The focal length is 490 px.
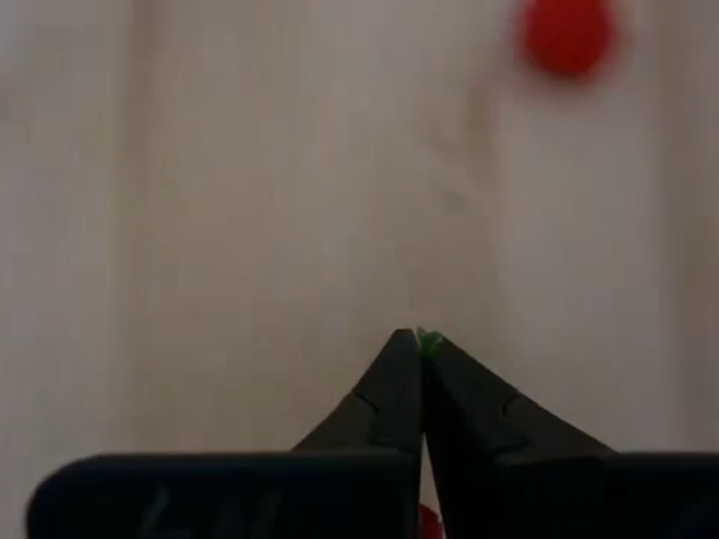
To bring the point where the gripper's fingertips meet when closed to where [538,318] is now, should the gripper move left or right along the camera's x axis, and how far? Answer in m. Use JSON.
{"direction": "right", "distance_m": 0.031}

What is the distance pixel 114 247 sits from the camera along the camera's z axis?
0.394 ft

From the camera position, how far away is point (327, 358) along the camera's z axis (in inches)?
4.58

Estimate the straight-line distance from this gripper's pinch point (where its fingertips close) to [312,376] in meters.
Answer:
0.03

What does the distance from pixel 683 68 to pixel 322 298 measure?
11.5cm

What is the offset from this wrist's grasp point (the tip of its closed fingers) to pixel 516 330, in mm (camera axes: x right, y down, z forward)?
(25, -5, 8)

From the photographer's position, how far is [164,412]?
11.4 cm

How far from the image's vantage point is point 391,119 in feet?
0.41

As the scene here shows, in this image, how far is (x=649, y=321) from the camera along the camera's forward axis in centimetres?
11.8

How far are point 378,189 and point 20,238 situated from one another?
89 mm

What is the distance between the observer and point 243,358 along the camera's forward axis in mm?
116

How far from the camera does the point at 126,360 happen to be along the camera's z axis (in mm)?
116

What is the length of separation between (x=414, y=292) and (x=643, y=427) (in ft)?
0.21

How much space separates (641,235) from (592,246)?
0.044 feet

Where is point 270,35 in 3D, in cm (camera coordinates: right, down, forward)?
(-2.3, -6.2, 12.8)

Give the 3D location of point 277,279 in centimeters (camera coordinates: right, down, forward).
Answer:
(-2.0, 0.2, 11.9)

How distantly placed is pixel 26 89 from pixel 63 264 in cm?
4.7

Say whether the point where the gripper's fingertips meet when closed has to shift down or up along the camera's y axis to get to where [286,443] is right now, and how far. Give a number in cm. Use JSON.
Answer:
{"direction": "down", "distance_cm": 2.1}

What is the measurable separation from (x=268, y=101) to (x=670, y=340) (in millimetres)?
118

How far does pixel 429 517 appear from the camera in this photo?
0.363 feet

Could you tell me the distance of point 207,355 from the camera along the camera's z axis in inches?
4.58

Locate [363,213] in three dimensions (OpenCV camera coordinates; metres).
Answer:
(0.001, -0.014, 0.121)
